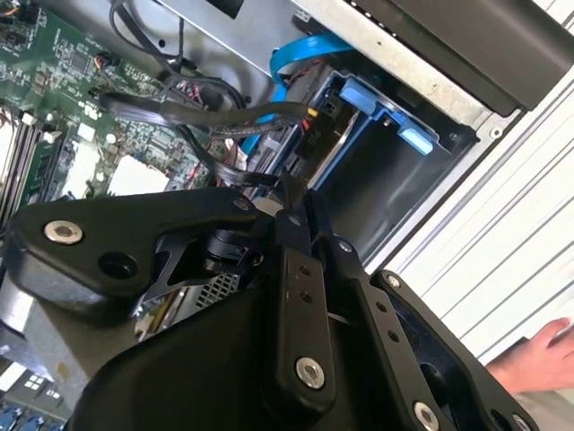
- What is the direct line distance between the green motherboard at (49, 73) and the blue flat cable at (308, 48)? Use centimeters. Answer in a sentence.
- A string stretched from the green motherboard at (49, 73) to the blue flat cable at (308, 48) would measure 26.0 centimetres.
